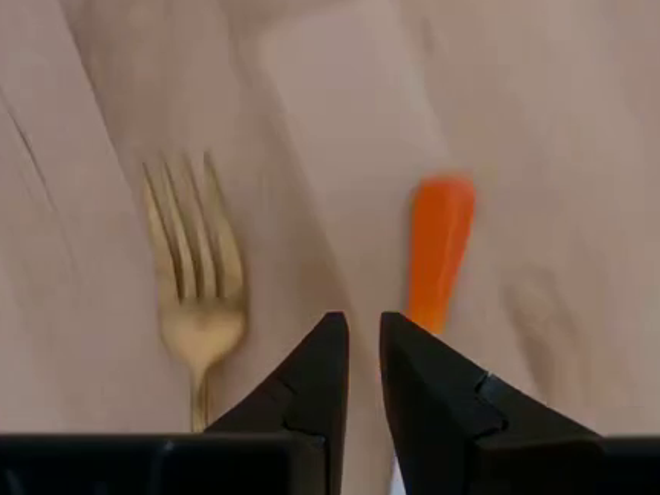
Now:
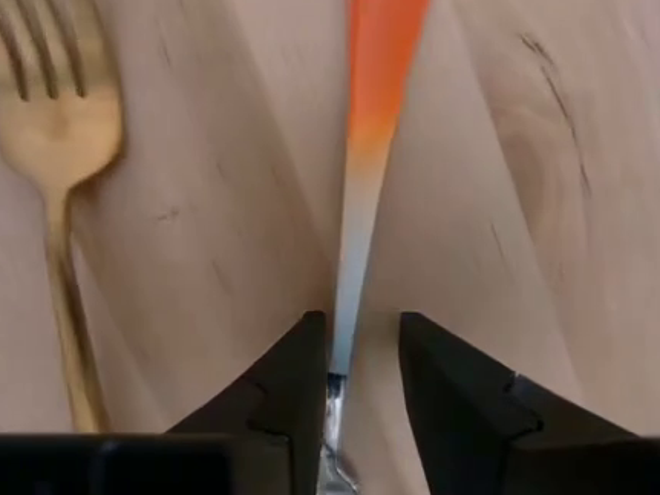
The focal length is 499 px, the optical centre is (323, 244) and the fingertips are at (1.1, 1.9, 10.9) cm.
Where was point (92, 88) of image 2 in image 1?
[227, 293]
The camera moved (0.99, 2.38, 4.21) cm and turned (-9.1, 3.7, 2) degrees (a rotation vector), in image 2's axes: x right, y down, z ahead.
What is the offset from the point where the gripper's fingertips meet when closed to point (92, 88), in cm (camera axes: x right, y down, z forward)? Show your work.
Match in image 1: (227, 293)
Lens distortion: small
Without the rotation = (227, 293) rotated by (9.1, -3.7, -2) degrees = (194, 218)
Shift in y = 218 − 88 = 130 px
Pixels from centre = 218 − 244 = -26 px
Depth = (focal length × move down − pixels from centre × move ahead) / shift = (499 × 2.38 − (-26) × 4.21) / 130 = (1187.62 − (-109.46)) / 130 = 1297.08 / 130 = 10.0 cm
Right of the camera = (x − centre x) × depth / focal length = (92 − 323) × 10.0 / 499 = -4.6 cm
Down from the camera = (y − centre y) × depth / focal length = (88 − 244) × 10.0 / 499 = -3.1 cm
Offset = (right, down, depth) − fingertips = (-4.6, -3.1, 10.0) − (1.1, 1.9, 10.9) = (-5.7, -5.0, -0.9) cm
Would closing now pinch that exact spot? no
